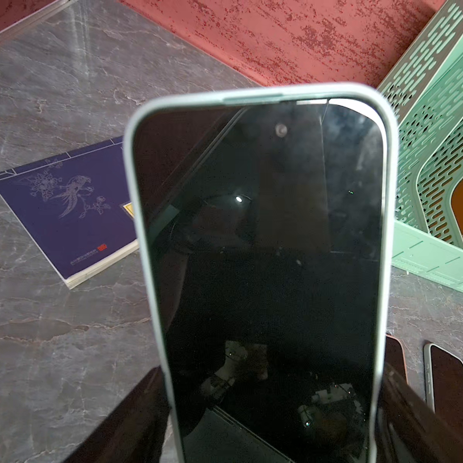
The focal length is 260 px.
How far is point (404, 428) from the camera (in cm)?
7.1
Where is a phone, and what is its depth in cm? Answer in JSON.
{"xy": [261, 172], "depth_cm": 7.5}
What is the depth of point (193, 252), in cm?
8.1
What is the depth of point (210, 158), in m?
0.075
